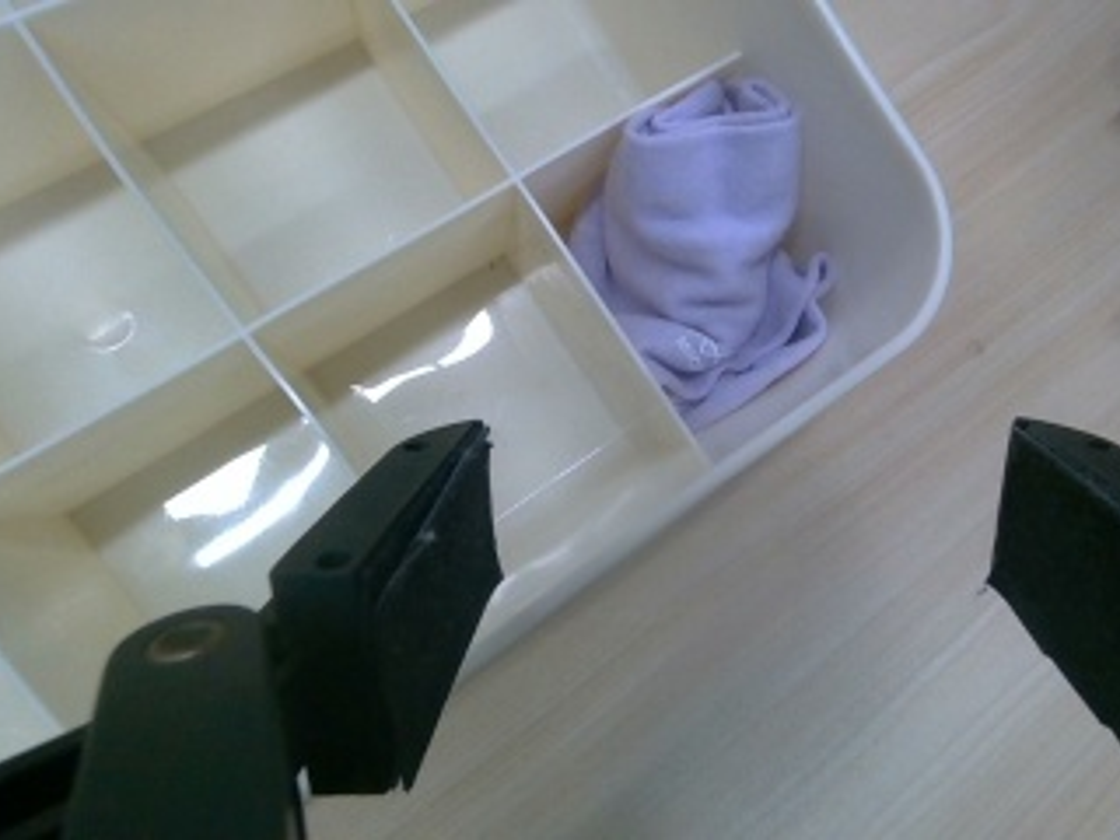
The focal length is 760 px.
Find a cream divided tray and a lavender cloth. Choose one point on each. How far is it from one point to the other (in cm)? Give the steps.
Cream divided tray: pixel (260, 187), depth ≈ 17.9 cm
Lavender cloth: pixel (705, 288), depth ≈ 16.6 cm
Offset in the image plane ≈ 10.8 cm
Depth offset = 17.9 - 16.6 = 1.3 cm
Straight-line distance = √(offset in the image plane² + depth offset²) = √(10.8² + 1.3²) = 10.9 cm
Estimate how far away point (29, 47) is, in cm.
12.7
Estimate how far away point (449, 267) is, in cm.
17.5
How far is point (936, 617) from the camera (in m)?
0.221
